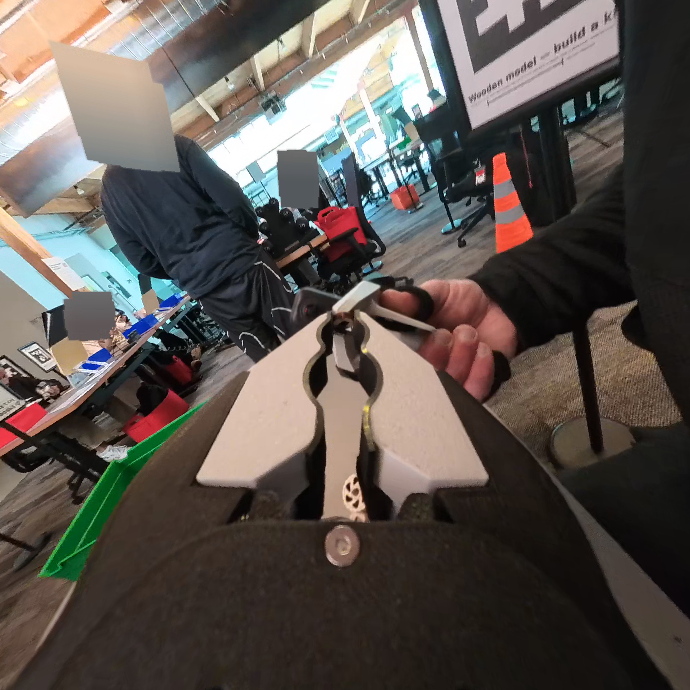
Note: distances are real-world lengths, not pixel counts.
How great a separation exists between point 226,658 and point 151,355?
360.0cm

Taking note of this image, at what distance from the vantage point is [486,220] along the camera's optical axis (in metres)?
2.652

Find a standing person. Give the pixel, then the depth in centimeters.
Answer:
(187, 231), 123.2 centimeters

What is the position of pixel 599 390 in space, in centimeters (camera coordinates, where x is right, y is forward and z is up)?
(87.1, 98.9, -15.4)

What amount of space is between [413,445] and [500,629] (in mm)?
34

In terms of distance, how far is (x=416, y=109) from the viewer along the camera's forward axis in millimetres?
2312

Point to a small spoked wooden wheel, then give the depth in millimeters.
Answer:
[354,492], 271 millimeters

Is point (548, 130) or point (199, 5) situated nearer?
point (548, 130)

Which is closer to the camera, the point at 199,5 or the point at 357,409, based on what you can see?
the point at 357,409

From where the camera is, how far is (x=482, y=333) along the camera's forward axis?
0.827 ft

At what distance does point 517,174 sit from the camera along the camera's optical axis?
189.8 centimetres

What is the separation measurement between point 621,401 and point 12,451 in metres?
3.686

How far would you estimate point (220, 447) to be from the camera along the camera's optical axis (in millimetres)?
70

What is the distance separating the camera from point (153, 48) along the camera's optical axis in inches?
104.19

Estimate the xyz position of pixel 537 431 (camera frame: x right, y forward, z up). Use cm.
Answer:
(66.2, 99.7, -29.8)

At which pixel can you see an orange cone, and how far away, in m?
[509,209], 1.336 m

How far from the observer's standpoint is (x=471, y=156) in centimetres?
205.1

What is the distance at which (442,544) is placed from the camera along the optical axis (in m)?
0.049

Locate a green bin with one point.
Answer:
(112, 496)

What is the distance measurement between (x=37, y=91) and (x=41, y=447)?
3261 mm

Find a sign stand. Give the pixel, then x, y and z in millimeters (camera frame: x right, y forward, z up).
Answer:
(588, 392), at (600, 714, -117)
